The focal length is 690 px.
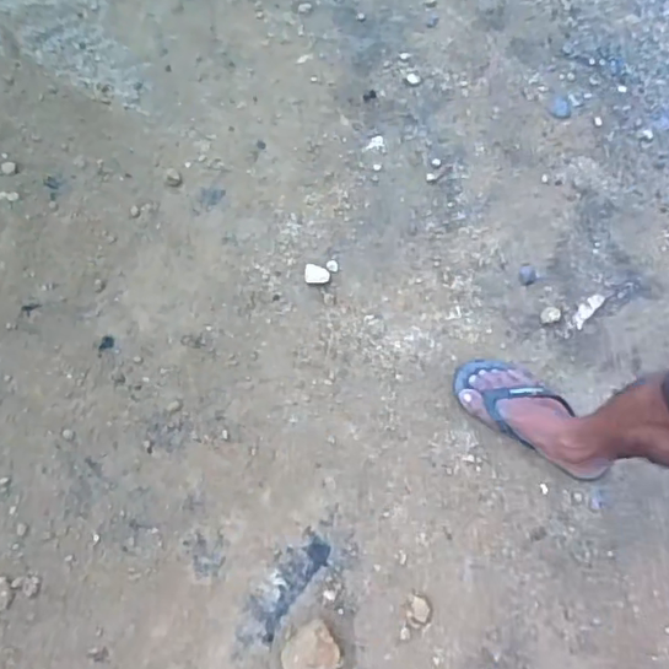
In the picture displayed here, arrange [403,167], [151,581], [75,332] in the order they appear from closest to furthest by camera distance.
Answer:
1. [151,581]
2. [75,332]
3. [403,167]

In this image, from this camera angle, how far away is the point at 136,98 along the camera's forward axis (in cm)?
130.9

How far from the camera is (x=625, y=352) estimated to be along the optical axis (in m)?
1.179

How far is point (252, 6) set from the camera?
1.395 meters

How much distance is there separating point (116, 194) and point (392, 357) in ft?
1.919

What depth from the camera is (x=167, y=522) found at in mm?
1079

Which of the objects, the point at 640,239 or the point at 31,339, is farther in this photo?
the point at 640,239

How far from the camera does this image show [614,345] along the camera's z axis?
1.184 meters

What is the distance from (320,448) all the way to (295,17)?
900mm

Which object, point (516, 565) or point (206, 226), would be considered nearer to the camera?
point (516, 565)

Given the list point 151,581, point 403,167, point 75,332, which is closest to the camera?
point 151,581

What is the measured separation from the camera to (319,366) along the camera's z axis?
3.809ft

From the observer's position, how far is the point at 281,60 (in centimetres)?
137.1

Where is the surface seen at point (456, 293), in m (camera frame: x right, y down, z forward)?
(0.213, -0.073, 1.210)

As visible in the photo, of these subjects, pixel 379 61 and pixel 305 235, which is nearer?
pixel 305 235

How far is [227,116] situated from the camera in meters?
1.319

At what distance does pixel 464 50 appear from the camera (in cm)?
138.5

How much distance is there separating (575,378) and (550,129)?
509 millimetres

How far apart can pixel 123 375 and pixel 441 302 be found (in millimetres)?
555

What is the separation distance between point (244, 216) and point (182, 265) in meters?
0.146

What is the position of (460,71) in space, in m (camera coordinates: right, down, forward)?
(0.260, -0.540, 1.374)

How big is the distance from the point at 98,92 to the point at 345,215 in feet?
1.820

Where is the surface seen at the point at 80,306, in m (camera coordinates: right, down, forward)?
(-0.436, -0.049, 1.165)
